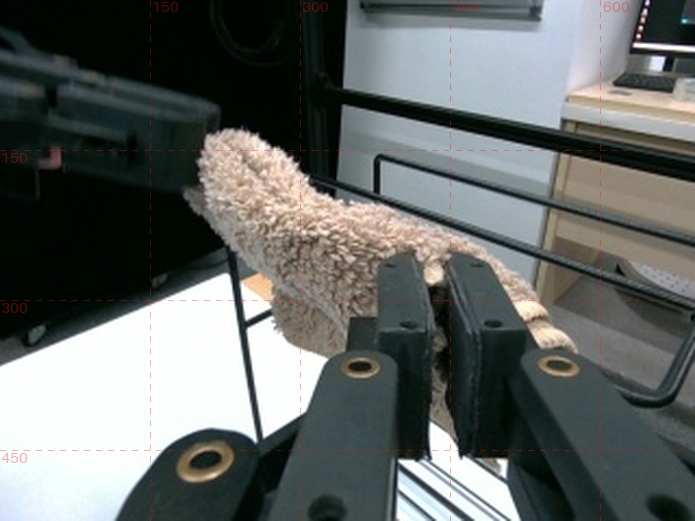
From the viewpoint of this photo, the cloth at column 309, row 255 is 0.124 m away.
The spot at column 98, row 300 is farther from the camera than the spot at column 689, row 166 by 0.819 m.
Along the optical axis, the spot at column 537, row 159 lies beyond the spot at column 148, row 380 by 0.793 m.
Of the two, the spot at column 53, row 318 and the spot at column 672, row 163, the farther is the spot at column 53, row 318.
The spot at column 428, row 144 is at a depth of 1.539 m.
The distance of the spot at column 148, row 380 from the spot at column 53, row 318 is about 1.227 m.
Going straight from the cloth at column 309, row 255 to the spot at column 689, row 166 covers 0.899 m.
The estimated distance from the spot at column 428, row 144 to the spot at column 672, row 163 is 0.839 m.
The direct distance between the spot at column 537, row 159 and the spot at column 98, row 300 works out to 1.430 m.
